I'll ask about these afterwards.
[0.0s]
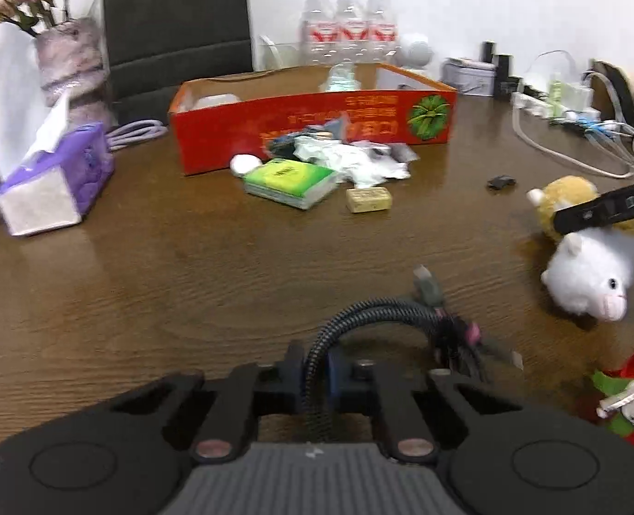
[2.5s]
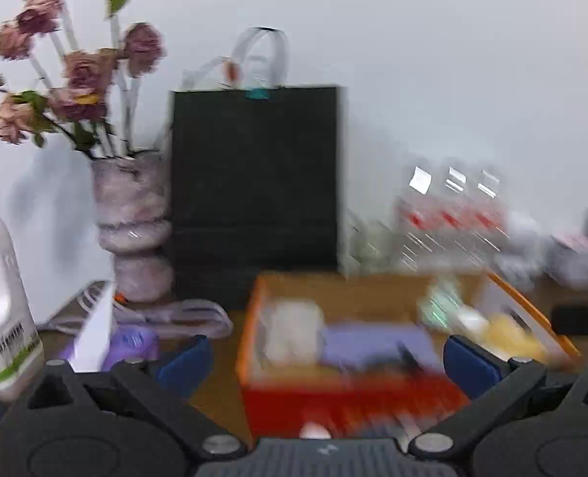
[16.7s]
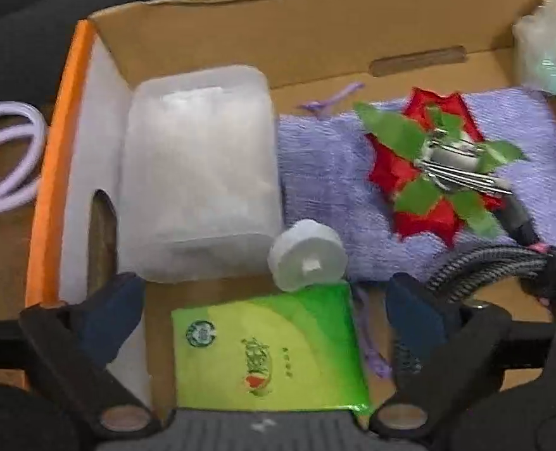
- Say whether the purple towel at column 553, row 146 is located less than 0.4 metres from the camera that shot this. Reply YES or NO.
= YES.
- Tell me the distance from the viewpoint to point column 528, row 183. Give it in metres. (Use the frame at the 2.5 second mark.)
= 0.588
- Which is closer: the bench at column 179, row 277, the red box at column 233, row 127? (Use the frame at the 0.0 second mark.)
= bench
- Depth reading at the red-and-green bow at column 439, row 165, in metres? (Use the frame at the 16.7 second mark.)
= 0.170
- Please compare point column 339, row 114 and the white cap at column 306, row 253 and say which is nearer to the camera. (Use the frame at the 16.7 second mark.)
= white cap at column 306, row 253
